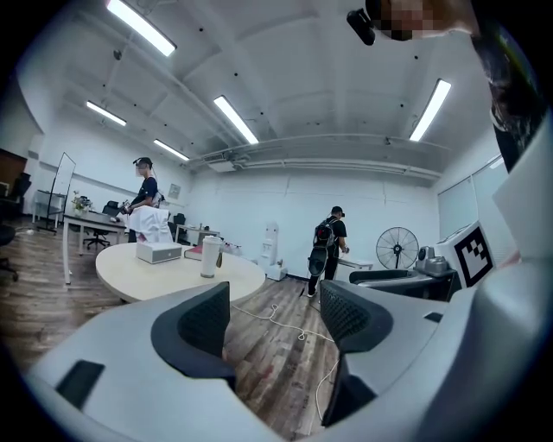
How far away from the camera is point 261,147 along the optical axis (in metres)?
3.517

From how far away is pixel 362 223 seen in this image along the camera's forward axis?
277.6 centimetres

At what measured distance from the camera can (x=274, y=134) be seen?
10.933ft

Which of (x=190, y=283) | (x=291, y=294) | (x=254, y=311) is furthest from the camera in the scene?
(x=291, y=294)

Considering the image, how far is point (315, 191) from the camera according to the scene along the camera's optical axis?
10.823 feet

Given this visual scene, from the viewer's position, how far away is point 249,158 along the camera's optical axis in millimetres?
3670

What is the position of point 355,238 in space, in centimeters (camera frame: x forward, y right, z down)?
(277.1, 184.6, 45.7)

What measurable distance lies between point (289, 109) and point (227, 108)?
1.544 m

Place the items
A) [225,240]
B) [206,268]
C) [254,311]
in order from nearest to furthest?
[206,268]
[254,311]
[225,240]

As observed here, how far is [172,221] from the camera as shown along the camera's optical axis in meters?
4.586

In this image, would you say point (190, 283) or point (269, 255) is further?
point (269, 255)

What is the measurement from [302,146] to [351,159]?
1374mm

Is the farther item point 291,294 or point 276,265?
point 276,265

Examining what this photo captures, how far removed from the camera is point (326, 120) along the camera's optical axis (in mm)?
2672

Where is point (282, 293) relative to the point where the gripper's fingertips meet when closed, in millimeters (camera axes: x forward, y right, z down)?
(2055, 108, 1278)

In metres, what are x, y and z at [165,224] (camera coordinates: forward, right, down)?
(1.250, -1.287, 0.066)

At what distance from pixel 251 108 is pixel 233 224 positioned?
10.636 ft

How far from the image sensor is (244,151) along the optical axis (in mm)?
3727

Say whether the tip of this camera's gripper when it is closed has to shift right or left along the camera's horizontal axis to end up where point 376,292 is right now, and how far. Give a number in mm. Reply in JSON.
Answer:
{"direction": "right", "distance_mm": 45}

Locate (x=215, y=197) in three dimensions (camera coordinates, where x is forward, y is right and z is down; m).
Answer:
(4.496, -2.226, -0.805)

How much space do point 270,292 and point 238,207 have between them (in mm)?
2762

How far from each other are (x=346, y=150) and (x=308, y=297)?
11.456ft

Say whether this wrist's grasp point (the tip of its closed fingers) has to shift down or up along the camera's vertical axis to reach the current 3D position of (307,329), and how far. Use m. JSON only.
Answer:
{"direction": "down", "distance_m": 1.205}

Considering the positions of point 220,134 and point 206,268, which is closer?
point 206,268

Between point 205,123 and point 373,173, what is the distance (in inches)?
176.82

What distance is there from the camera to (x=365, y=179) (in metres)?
2.906

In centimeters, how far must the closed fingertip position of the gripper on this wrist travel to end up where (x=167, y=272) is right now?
66.5
